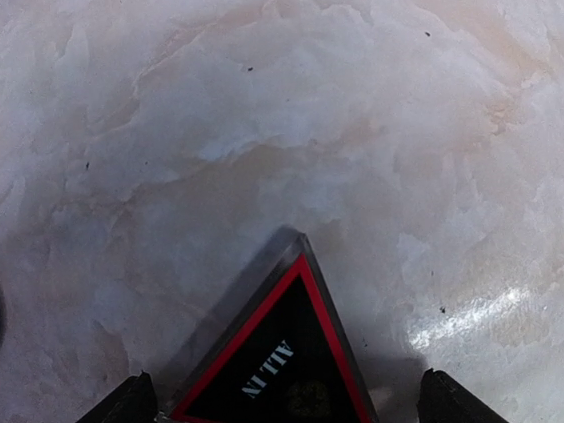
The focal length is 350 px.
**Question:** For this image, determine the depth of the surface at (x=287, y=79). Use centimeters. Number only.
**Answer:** 10.3

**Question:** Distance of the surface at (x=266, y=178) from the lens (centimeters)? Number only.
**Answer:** 10.0

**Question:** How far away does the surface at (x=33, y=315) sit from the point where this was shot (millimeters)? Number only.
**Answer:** 97

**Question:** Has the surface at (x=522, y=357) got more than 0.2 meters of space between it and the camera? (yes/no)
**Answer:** no

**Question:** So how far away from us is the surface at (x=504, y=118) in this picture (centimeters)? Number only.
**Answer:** 10.2

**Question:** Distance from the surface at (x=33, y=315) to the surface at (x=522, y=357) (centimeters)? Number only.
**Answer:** 16.9

